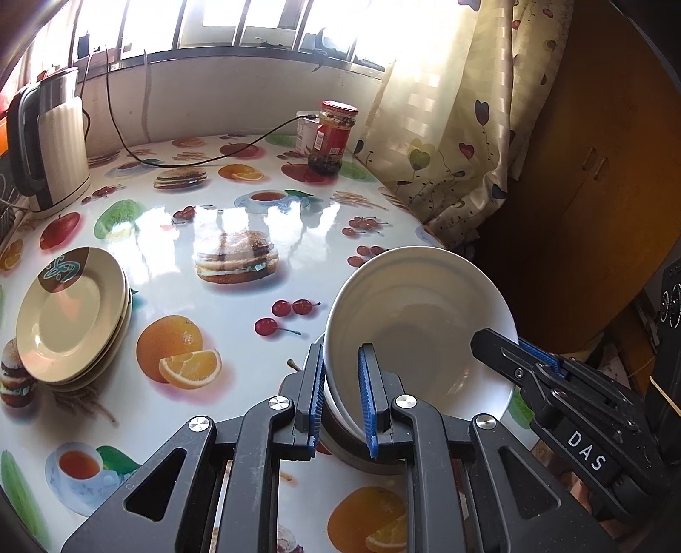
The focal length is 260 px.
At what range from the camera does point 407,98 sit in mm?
469

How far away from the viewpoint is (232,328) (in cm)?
21.9

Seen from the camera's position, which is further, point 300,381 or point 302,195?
point 302,195

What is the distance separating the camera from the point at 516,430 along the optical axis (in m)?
0.21

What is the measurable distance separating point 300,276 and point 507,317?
0.682ft

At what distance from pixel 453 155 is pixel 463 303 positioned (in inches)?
23.04

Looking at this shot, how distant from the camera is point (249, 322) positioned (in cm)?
22.8

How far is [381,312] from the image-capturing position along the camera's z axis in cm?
15.5

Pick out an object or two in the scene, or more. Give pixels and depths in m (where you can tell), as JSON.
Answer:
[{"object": "white bowl", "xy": [419, 327], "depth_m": 0.162}, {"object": "red-lidded jar", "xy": [334, 136], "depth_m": 0.406}, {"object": "fruit-print table", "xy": [238, 323], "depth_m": 0.225}, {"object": "kettle", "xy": [51, 149]}]

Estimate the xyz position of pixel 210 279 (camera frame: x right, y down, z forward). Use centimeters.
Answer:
(-13.0, -0.7, 24.6)

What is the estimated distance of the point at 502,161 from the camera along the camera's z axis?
1.501ft

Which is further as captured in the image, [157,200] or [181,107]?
[181,107]

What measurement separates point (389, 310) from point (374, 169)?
1.767ft

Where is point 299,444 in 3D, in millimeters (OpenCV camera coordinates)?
(-11, 47, 66)

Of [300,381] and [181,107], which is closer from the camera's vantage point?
[300,381]

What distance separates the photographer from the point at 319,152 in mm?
431

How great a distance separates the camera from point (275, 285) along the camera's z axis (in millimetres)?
264

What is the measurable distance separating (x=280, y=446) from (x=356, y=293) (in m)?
0.09
